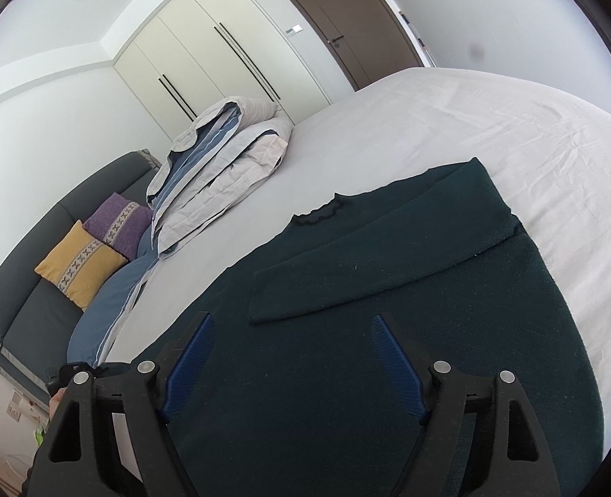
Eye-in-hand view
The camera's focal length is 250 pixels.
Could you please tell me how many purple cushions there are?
There is one purple cushion.
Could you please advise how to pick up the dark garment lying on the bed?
Pinch the fabric and lift gently.
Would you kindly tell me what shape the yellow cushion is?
The yellow cushion is roughly square.
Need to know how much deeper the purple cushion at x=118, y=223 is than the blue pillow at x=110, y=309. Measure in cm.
35.1
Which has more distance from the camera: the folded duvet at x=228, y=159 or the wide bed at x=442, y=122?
folded duvet
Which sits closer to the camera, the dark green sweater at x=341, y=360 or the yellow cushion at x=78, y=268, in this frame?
dark green sweater
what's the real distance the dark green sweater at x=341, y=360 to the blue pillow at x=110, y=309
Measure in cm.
103.1
